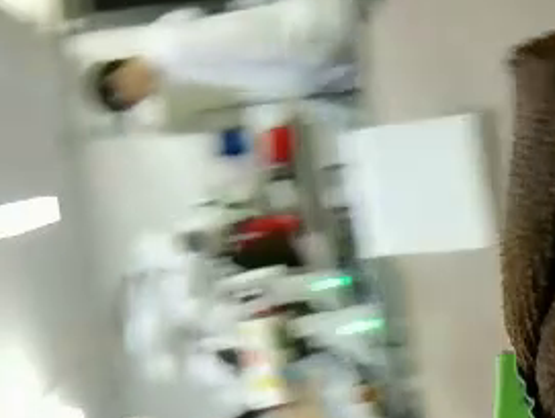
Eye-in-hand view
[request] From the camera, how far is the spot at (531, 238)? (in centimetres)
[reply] 12.1 cm.
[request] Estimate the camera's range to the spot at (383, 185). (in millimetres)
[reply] 585 mm.
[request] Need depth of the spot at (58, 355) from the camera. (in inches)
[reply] 177.6 in.
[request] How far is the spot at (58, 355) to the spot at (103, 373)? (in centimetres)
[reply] 88.7 cm.
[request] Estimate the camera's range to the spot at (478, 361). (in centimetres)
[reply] 67.7 cm.
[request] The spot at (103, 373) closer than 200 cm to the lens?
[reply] Nope.
